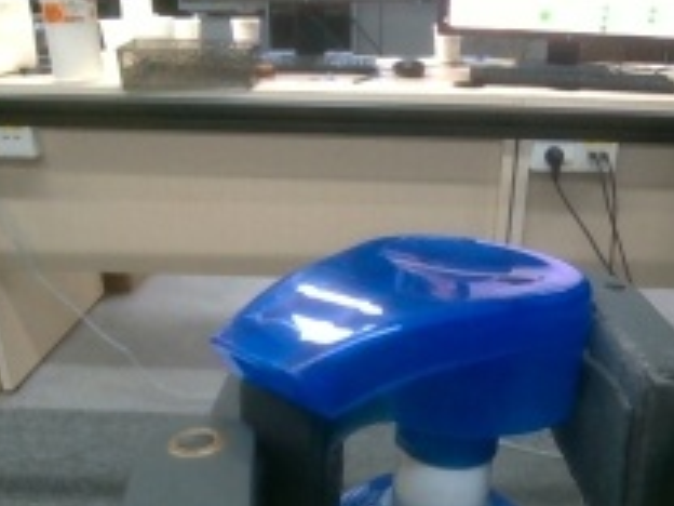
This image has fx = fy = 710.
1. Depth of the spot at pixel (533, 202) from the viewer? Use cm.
143.9
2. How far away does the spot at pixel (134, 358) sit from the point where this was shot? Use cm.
188.0
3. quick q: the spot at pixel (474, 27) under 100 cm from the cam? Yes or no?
No
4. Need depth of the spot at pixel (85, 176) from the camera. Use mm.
1511
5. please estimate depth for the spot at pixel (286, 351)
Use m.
0.077
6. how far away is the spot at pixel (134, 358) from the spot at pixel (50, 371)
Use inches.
8.0
